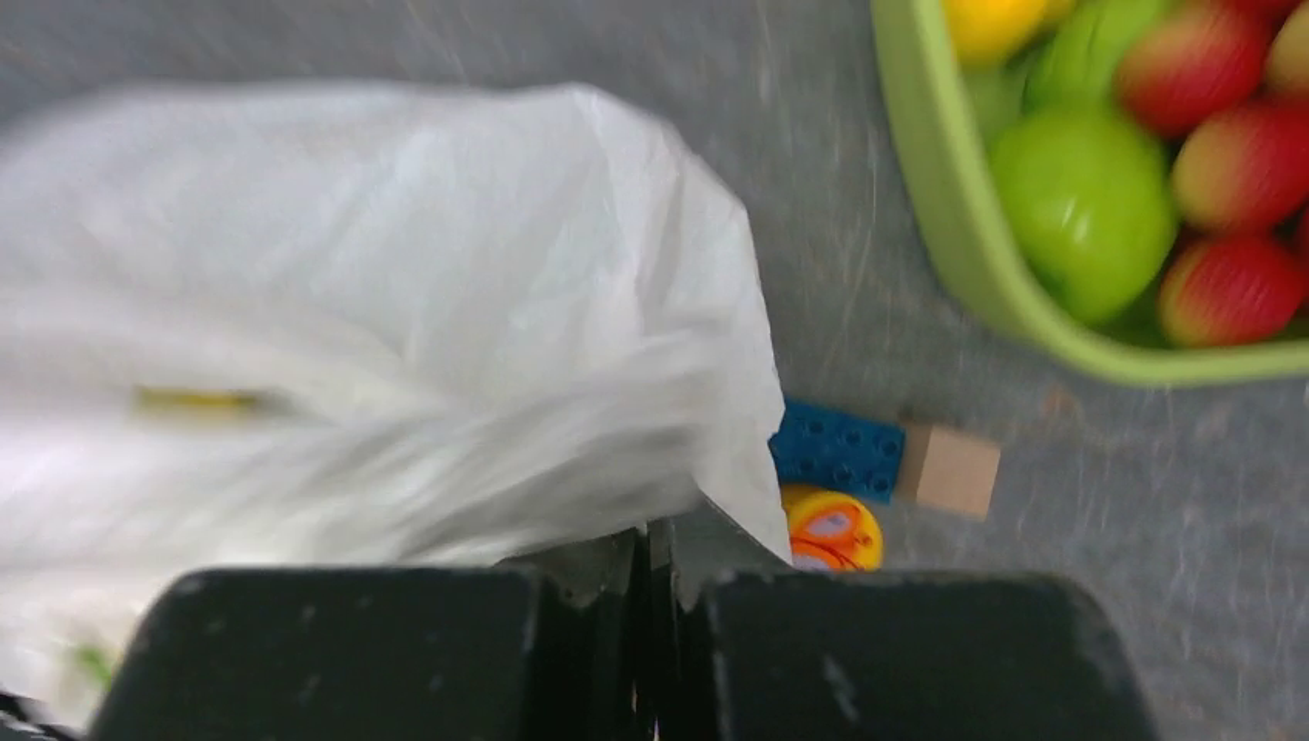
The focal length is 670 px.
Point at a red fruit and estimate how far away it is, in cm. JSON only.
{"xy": [1234, 289], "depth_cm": 21.6}
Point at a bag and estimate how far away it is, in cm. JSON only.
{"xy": [443, 269], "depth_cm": 20.9}
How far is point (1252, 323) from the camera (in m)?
0.22
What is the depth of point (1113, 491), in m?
0.30
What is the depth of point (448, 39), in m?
0.28
